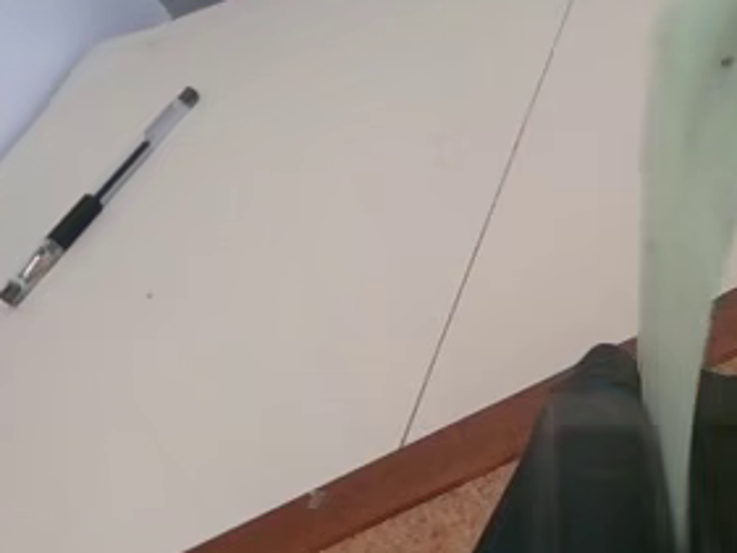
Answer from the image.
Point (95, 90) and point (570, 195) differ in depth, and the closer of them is point (570, 195).
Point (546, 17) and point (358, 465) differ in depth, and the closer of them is point (358, 465).
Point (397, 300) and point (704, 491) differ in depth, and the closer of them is point (704, 491).
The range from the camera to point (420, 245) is 338 mm.
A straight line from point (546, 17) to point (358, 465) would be 217 mm long.
